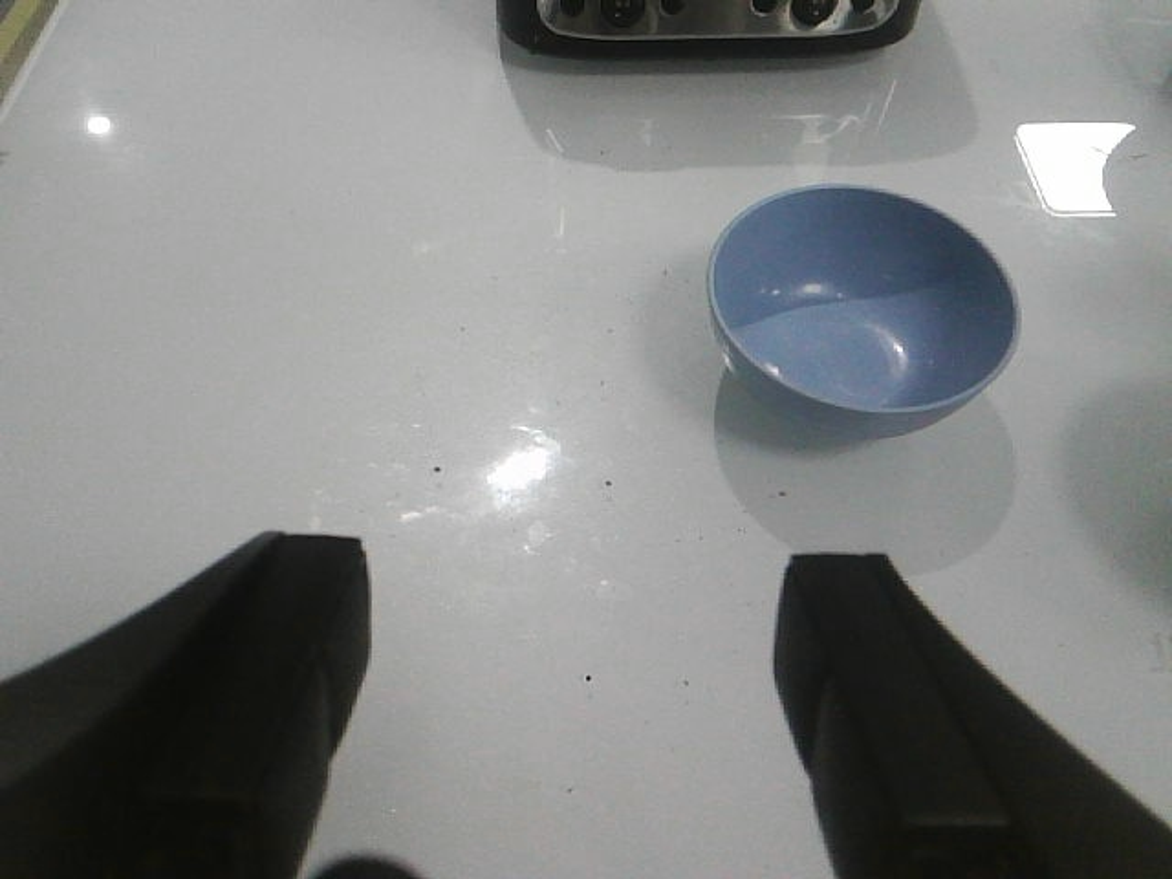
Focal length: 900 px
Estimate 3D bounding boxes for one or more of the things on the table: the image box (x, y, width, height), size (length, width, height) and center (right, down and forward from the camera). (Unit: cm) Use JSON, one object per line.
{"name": "blue bowl", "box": [709, 187, 309, 253], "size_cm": [13.5, 12.8, 5.6], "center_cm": [12.2, -5.2, 41.5]}

